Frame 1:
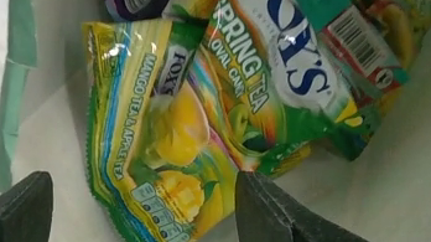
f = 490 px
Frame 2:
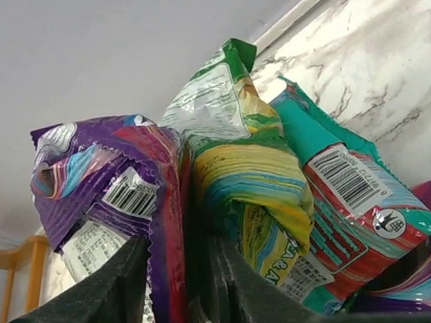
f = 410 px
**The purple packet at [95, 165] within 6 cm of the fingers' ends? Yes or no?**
yes

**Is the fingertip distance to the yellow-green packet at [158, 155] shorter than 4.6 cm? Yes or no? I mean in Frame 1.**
no

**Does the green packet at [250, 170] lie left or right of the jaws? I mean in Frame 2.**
Should be right.

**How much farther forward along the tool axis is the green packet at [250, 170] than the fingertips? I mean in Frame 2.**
2 cm from the fingertips.

